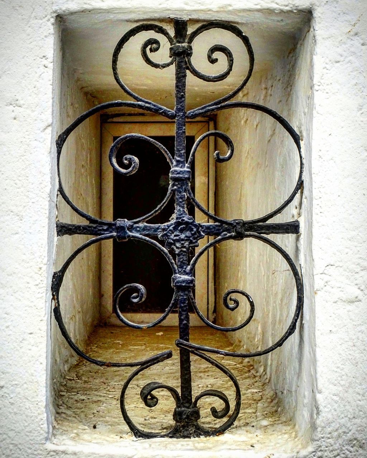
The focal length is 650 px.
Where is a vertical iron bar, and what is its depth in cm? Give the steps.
Pixel: (181, 208)
Edge pixels: (179, 19), (184, 406)
Apparent size = √((184 - 179)² + (406 - 19)²) = 387 px
True size ≈ 64.7 cm
Depth = focal length × true size / apparent size = 650 × 64.7 / 387 = 108.7 cm
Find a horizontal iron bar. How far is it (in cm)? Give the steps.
Pixel: (157, 228)
Edge pixels: (57, 228), (298, 227)
Apparent size = √((298 - 57)² + (228 - 227)²) = 241 px
True size ≈ 40.2 cm
Depth = focal length × true size / apparent size = 650 × 40.2 / 241 = 108.4 cm
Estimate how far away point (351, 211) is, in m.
1.037
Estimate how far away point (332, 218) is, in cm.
103.7
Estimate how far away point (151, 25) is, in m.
1.059
